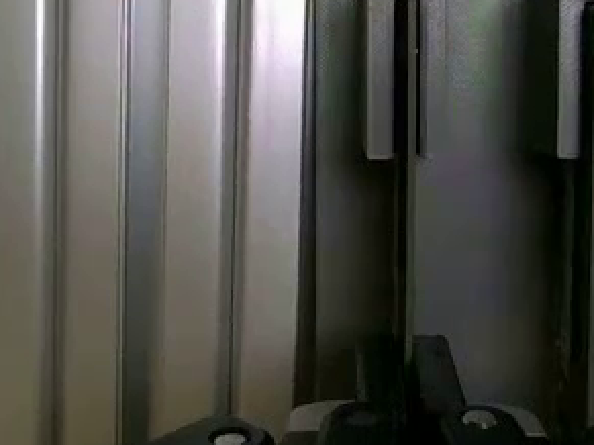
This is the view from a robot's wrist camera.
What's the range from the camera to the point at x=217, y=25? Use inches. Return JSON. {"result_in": 6.9}
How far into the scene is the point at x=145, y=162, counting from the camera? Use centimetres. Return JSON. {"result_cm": 18.2}
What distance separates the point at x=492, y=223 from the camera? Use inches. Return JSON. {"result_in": 6.8}
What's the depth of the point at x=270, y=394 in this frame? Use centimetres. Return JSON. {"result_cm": 18.8}
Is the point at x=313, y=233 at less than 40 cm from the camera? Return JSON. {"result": true}
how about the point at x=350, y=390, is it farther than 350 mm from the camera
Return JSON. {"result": false}
